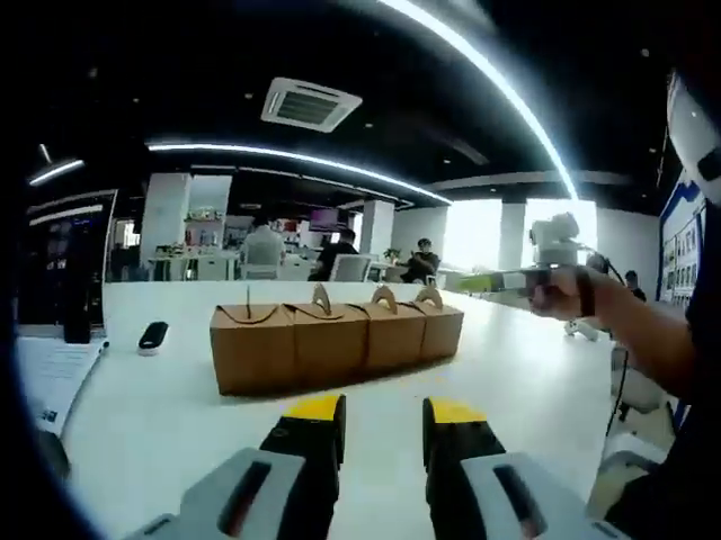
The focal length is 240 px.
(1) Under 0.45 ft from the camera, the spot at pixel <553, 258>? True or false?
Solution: False
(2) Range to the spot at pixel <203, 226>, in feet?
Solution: 9.3 ft
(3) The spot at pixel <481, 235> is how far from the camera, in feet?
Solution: 14.6 ft
